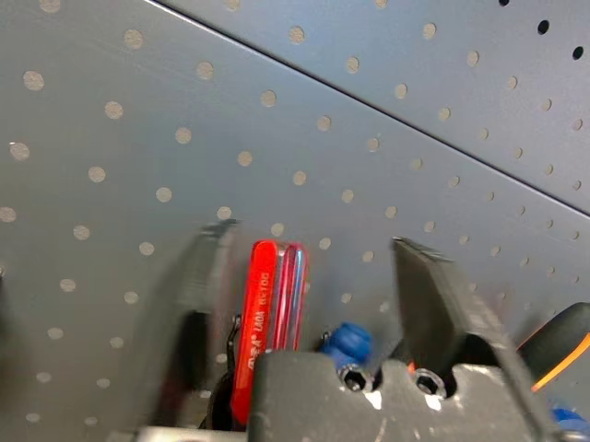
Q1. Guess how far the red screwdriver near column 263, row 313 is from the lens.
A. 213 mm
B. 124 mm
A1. B

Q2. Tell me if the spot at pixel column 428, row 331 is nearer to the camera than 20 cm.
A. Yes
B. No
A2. A

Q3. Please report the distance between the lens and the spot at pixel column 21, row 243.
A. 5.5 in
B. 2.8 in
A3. A

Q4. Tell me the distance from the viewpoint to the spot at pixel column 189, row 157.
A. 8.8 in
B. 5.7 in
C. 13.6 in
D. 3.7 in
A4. B

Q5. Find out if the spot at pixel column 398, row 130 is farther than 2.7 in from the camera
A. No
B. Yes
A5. B

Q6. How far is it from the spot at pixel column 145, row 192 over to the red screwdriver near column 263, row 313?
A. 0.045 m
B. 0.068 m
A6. B

